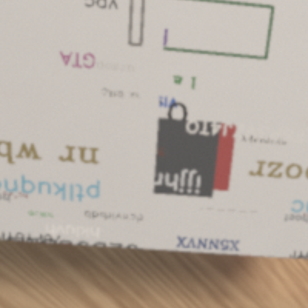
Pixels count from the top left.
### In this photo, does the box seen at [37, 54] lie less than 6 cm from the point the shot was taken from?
No.

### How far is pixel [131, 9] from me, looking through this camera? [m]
About 0.13 m.

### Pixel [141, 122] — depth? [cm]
About 14 cm.

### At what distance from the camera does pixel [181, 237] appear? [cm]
About 16 cm.

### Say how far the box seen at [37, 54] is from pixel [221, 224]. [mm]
About 73 mm.

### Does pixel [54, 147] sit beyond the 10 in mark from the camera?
No.

